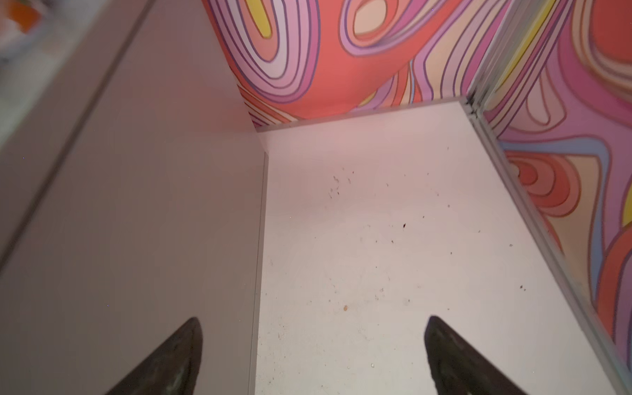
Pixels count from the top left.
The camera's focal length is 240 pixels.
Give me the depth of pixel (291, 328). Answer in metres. about 0.368 m
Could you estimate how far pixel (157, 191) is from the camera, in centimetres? about 18.2 cm
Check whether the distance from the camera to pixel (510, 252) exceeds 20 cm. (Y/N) Y
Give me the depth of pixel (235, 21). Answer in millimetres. about 420 mm
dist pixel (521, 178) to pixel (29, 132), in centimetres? about 66.9 cm
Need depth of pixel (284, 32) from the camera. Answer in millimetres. about 439 mm
